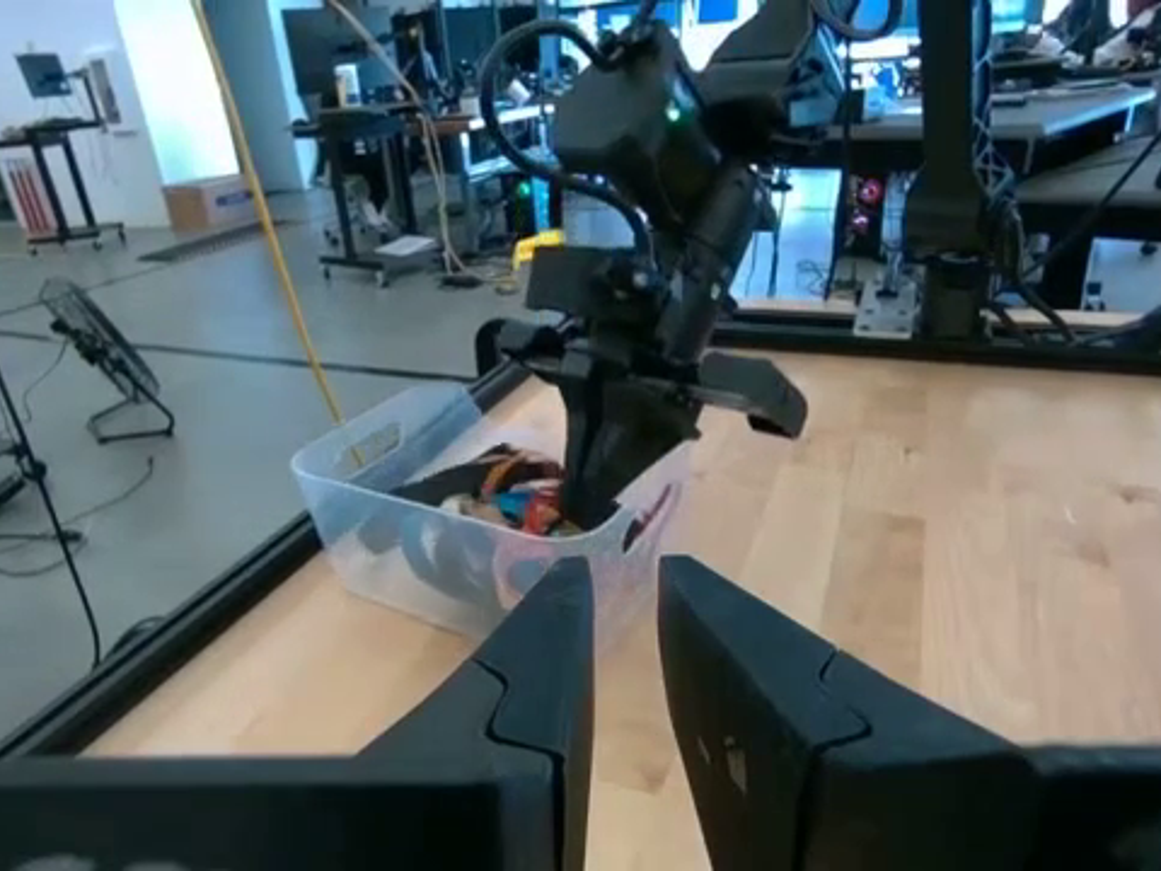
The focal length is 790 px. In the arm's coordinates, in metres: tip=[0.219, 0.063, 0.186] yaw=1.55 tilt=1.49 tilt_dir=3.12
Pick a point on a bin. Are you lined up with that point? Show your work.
Bin: pixel (407, 511)
Going straight down, the gripper lands: below the picture
Offset right in the picture ≈ -0.082 m
Offset up in the picture ≈ 0.224 m
Picture right, in the arm's axes = (cos(yaw), sin(yaw)) = (cos(1.55), sin(1.55)) = (0.021, 1.000)
Picture up, in the arm's axes = (-sin(yaw), cos(yaw)) = (-1.000, 0.021)
Move = offset right * picture right + offset up * picture up = -0.082 * (0.021, 1.000) + 0.224 * (-1.000, 0.021) = (-0.226, -0.077) m
Target = tip + move = (0.219, 0.063) + (-0.226, -0.077) = (-0.007, -0.014) m
Distance to move = sqrt((-0.226)^2 + (-0.077)^2) = 0.239 m
Lined up (within 0.02 m)? 0.239 >= 0.02, so no
